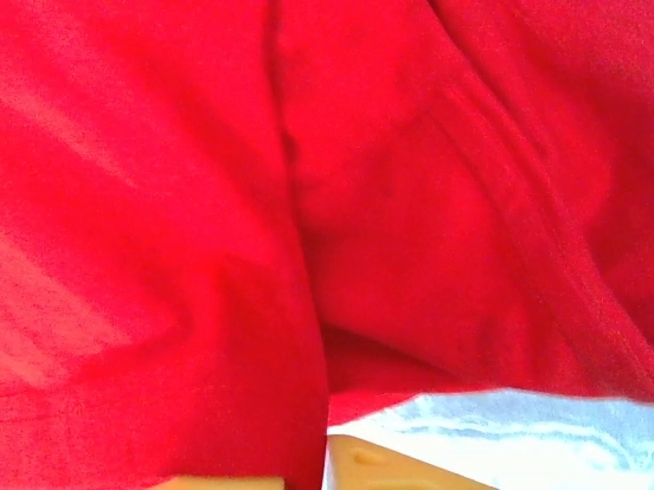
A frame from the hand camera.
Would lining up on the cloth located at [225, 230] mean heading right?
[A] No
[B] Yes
[A] No
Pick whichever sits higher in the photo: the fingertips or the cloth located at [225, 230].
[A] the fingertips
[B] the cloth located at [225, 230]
[B] the cloth located at [225, 230]
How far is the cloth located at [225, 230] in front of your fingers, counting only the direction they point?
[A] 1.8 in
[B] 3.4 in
[A] 1.8 in
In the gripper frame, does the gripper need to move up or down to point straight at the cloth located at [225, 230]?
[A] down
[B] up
[B] up
